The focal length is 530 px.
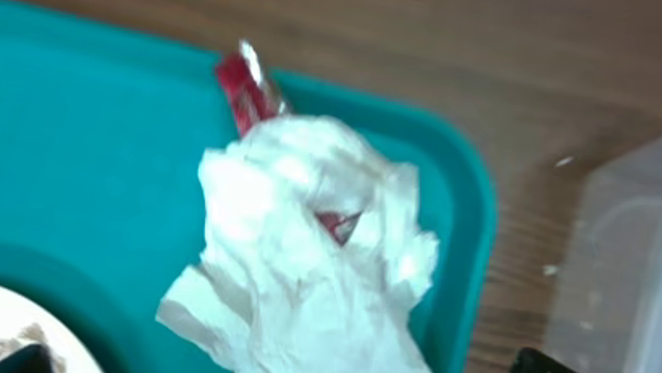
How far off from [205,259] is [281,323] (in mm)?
41

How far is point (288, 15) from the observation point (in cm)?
26.8

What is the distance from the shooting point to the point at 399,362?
0.217 meters

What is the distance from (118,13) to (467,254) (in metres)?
0.212

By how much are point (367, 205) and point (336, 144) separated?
0.032 metres

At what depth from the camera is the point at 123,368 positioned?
23.8cm

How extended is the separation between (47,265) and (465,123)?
216 millimetres

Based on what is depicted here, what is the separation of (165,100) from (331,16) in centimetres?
9.5

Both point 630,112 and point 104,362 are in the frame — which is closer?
point 104,362

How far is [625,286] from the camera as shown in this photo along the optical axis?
253 mm

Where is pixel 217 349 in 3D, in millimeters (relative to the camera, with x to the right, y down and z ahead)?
(-46, 66, 209)

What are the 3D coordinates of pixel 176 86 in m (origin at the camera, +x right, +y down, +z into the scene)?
(-0.078, -0.051, 0.259)

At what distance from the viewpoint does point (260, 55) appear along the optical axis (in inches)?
10.42

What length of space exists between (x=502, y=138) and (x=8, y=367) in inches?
9.21

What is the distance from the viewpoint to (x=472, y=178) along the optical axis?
242 mm

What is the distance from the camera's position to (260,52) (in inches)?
10.42

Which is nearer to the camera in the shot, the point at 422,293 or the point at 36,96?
the point at 422,293

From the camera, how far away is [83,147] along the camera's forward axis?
0.253 meters

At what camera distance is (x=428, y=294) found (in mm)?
247

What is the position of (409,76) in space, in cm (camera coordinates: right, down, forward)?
(3.8, -5.5, 26.6)
